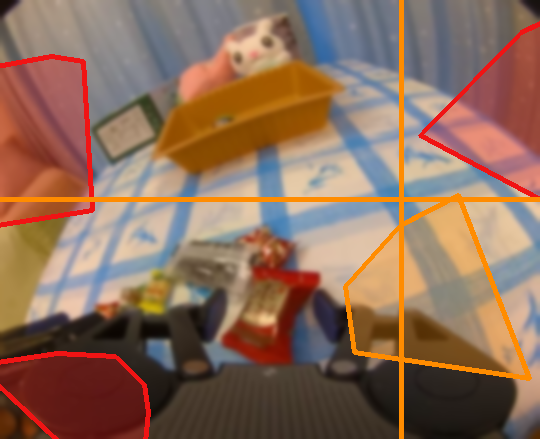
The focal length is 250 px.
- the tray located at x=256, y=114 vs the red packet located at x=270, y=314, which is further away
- The tray
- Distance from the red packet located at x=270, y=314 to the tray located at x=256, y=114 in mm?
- About 248 millimeters
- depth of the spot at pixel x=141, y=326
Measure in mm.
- About 75 millimeters
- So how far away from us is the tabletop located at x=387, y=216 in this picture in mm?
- About 202 millimeters
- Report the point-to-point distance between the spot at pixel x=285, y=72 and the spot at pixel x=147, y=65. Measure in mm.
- About 649 millimeters
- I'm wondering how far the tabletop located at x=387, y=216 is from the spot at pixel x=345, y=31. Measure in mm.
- About 737 millimeters
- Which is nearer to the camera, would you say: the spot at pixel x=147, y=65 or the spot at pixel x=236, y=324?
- The spot at pixel x=236, y=324
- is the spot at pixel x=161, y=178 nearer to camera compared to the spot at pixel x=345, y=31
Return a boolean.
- True
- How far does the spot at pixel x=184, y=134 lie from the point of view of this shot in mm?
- About 420 millimeters
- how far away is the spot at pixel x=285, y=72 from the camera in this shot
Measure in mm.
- About 414 millimeters
